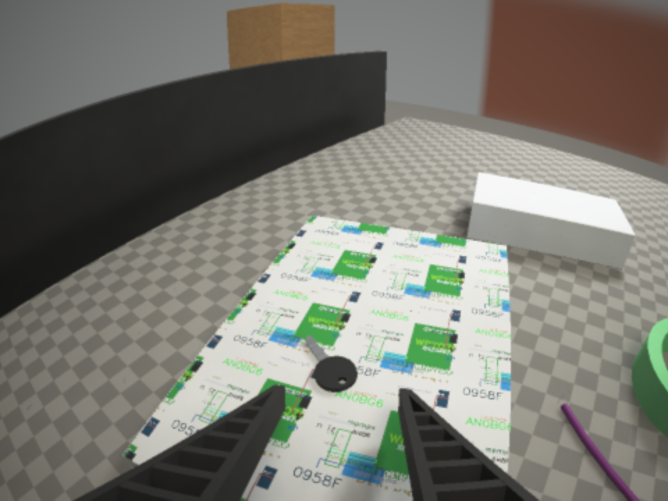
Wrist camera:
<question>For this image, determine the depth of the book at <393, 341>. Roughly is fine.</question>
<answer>200 millimeters</answer>
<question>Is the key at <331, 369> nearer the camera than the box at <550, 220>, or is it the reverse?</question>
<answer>The key</answer>
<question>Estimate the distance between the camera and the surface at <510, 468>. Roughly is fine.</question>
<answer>152 millimeters</answer>
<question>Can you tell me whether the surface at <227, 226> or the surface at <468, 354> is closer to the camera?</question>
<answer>The surface at <468, 354></answer>
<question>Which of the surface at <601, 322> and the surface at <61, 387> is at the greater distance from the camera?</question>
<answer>The surface at <601, 322></answer>
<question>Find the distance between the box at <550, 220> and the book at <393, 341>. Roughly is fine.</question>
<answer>187 millimeters</answer>
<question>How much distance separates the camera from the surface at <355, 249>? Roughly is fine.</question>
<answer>276 millimeters</answer>
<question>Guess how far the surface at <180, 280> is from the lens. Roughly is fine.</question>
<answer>286 millimeters</answer>
